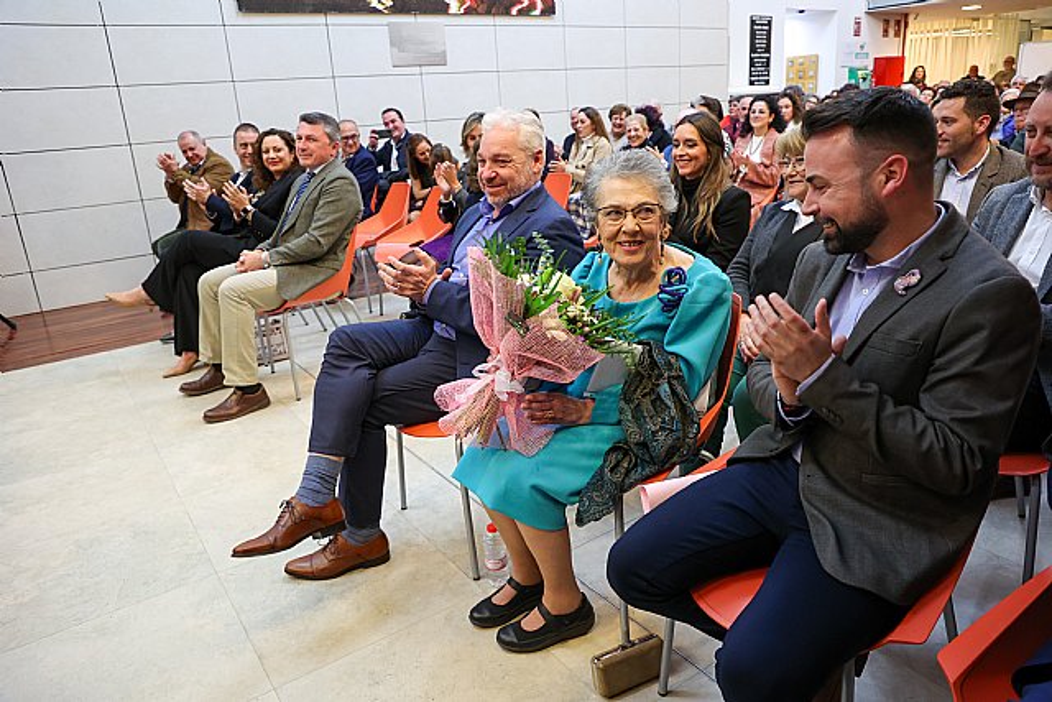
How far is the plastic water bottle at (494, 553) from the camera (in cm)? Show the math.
Opposite edges: (487, 523), (499, 583)
True span ≈ 20.1 cm
Apparent span = √((499 − 487)² + (583 − 523)²) = 61 px
Focal length ≈ 740 px
Depth = focal length × true span / apparent span = 740 × 20.1 / 61 = 243.8 cm
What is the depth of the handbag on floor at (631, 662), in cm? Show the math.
Opposite edges: (593, 680), (662, 651)
True span ≈ 19.4 cm
Apparent span = √((662 − 593)² + (680 − 651)²) = 75 px
Depth = focal length × true span / apparent span = 740 × 19.4 / 75 = 191.4 cm
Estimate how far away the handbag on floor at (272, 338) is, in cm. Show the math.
Opposite edges: (269, 316), (274, 362)
True span ≈ 28.1 cm
Apparent span = √((274 − 269)² + (362 − 316)²) = 46 px
Depth = focal length × true span / apparent span = 740 × 28.1 / 46 = 452.0 cm
